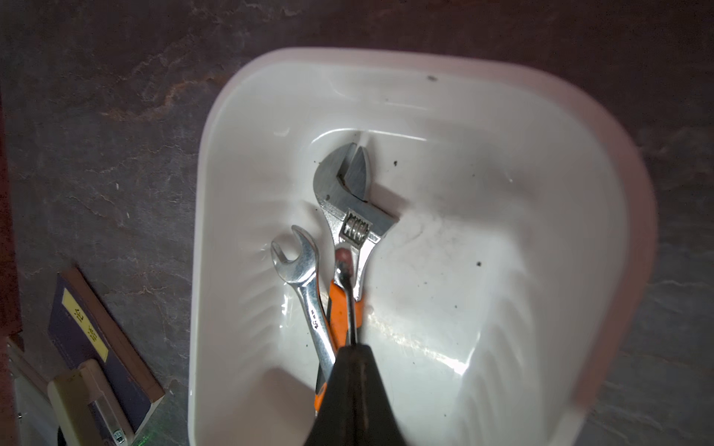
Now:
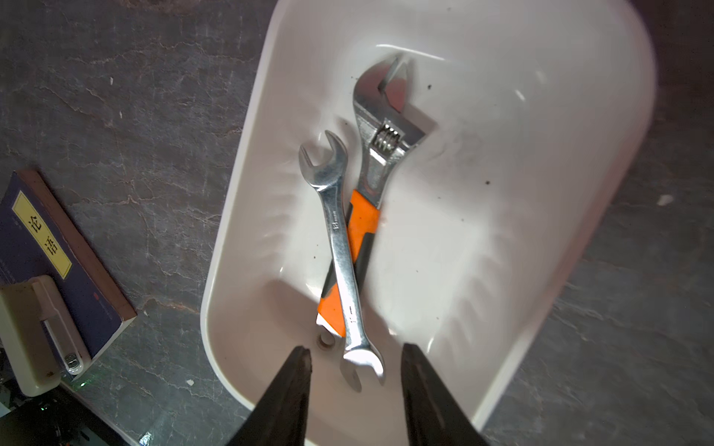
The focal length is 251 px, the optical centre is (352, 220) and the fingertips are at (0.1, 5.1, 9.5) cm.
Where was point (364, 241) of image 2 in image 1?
[347, 337]
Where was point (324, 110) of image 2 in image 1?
[290, 198]
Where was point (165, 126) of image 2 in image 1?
[162, 222]
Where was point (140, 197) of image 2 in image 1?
[153, 288]
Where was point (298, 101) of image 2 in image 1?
[255, 201]
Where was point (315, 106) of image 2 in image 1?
[278, 198]
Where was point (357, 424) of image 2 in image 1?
out of view
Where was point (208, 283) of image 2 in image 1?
[191, 398]
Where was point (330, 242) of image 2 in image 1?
[314, 339]
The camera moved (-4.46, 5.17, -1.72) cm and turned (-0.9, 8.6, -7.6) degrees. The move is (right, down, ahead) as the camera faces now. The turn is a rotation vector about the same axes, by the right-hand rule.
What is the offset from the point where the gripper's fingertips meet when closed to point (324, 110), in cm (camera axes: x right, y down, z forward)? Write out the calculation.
In image 1: (290, 198)
Lens distortion: small
Without the rotation = (290, 198) rotated by (0.9, -8.6, 7.6) degrees = (252, 182)
Disparity in x = 252 - 324 = -72 px
Pixels from centre = 252 - 352 = -100 px
Depth = (focal length * move right - pixels from centre * move ahead) / disparity = (251 * (-4.46) - (-100) * (-1.72)) / (-72) = (-1119.46 - 172) / (-72) = -1291.46 / (-72) = 17.9 cm
Right of the camera ~ -2.0 cm
Down from the camera ~ -7.3 cm
Offset = (right, down, depth) - fingertips = (-2.0, -7.3, 17.9) - (0.1, 5.1, 9.5) = (-2.1, -12.4, 8.4) cm
If I closed now, would that point be between the fingertips? no
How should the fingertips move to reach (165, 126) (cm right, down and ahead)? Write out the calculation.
In image 1: (162, 222)
Lens distortion: small
Without the rotation = (162, 222) rotated by (0.9, -8.6, 7.6) degrees = (96, 187)
Disparity in x = 96 - 165 = -69 px
Pixels from centre = 96 - 352 = -256 px
Depth = (focal length * move right - pixels from centre * move ahead) / disparity = (251 * (-4.46) - (-256) * (-1.72)) / (-69) = (-1119.46 - 440.32) / (-69) = -1559.78 / (-69) = 22.6 cm
Right of the camera ~ -16.9 cm
Down from the camera ~ -7.9 cm
Offset = (right, down, depth) - fingertips = (-16.9, -7.9, 22.6) - (0.1, 5.1, 9.5) = (-17.0, -13.0, 13.1) cm
If I closed now, would that point be between the fingertips? no
